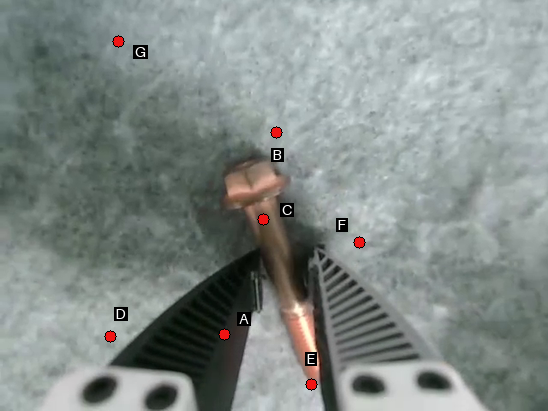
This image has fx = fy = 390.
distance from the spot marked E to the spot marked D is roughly 2.6 in
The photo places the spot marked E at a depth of 5.0 in.
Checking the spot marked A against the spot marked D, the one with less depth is the spot marked A.
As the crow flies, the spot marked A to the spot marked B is 2.2 in.
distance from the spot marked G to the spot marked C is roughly 2.4 in
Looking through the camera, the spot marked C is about 4.2 in away.
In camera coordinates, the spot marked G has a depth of 4.1 in.
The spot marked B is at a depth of 4.4 in.
